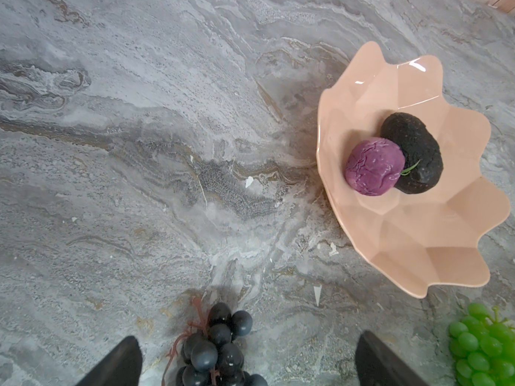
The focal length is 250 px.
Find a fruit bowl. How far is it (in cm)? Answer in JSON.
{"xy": [415, 236], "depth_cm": 29.8}
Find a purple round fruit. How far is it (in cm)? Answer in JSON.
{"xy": [375, 163], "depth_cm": 25.4}
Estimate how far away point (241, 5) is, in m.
0.303
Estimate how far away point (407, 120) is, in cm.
28.2
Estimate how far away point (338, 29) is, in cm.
34.8
